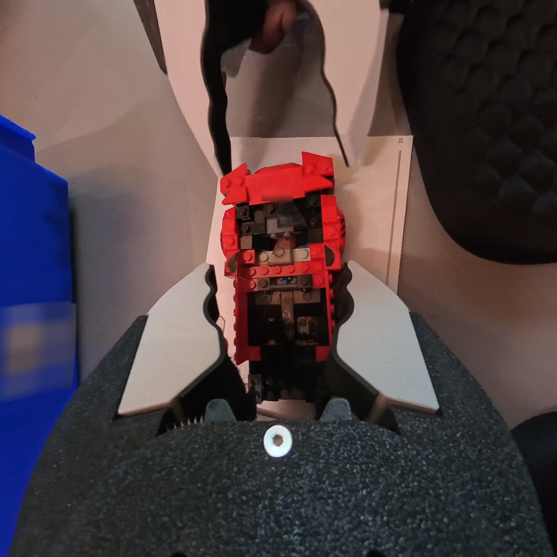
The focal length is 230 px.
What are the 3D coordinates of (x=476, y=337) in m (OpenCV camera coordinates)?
(0.109, 0.032, 0.128)

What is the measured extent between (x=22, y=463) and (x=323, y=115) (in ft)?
0.94

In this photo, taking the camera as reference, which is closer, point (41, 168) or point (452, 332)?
point (452, 332)

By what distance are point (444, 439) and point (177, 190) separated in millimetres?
201

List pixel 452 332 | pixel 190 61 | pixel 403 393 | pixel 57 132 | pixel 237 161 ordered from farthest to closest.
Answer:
pixel 57 132 > pixel 237 161 > pixel 452 332 > pixel 190 61 > pixel 403 393

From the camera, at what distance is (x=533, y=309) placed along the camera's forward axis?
0.407ft

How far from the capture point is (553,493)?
10.3 cm

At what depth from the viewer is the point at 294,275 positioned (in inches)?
5.39

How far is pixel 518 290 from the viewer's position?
12.7 cm

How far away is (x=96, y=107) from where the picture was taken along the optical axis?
207 millimetres

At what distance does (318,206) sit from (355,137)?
0.04m

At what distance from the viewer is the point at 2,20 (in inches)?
9.72

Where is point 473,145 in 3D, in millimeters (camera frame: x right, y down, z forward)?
(102, -70, 123)

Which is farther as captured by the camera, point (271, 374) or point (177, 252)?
point (177, 252)

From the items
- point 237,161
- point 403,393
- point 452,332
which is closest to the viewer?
point 403,393

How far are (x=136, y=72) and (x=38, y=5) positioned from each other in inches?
6.37

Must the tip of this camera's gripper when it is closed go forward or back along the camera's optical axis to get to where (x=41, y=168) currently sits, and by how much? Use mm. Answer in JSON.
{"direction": "forward", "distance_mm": 30}

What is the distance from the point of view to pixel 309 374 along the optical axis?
0.433 ft

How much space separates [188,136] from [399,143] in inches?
6.03

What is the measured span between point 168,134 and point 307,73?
115 millimetres

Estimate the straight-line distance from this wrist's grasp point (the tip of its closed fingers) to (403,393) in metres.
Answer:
0.10

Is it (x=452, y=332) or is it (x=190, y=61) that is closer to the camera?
(x=190, y=61)

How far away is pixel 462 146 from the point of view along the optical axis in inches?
4.89

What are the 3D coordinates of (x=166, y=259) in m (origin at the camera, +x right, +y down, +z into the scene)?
(-0.084, -0.014, 0.176)

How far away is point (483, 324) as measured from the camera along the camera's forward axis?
128 millimetres

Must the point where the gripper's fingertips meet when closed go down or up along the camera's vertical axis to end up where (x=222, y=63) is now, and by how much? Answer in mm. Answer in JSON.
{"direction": "up", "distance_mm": 116}

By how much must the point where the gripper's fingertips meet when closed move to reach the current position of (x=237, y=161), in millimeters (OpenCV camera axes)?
(-30, -76, 26)
